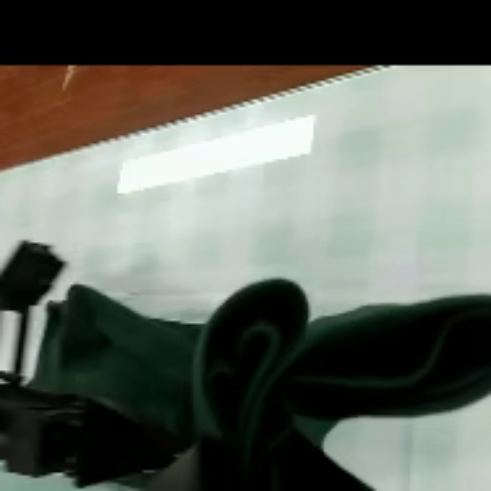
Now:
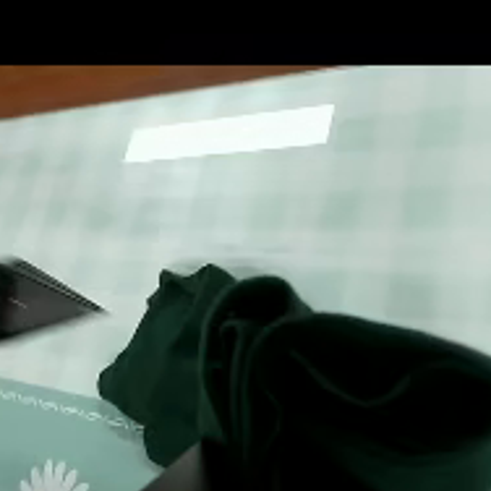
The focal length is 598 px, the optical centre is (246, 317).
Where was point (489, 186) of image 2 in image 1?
[403, 212]
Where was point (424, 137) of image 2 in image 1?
[340, 168]
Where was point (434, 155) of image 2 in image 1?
[351, 185]
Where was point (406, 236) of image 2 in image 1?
[330, 269]
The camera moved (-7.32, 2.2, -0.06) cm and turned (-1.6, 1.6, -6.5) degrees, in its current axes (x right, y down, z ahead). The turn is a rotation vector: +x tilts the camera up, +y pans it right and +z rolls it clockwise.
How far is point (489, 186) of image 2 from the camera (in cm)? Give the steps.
Match in image 1: (403, 212)
Lens distortion: small
Corrected for the turn = (403, 212) rotated by (1.6, -1.6, 6.5) degrees = (398, 213)
Shift in x = 398 - 489 = -91 px
Pixels from centre = 398 - 246 = 152 px
Depth = (focal length * move right - pixels from centre * move ahead) / shift = (598 * (-7.32) - 152 * (-0.06)) / (-91) = (-4377.36 - (-9.12)) / (-91) = -4368.24 / (-91) = 48.0 cm
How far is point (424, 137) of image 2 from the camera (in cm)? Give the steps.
Match in image 1: (340, 168)
Lens distortion: small
Corrected for the turn = (340, 168) rotated by (1.6, -1.6, 6.5) degrees = (341, 162)
Shift in x = 341 - 424 = -83 px
Pixels from centre = 341 - 246 = 95 px
Depth = (focal length * move right - pixels from centre * move ahead) / shift = (598 * (-7.32) - 95 * (-0.06)) / (-83) = (-4377.36 - (-5.7)) / (-83) = -4371.66 / (-83) = 52.7 cm
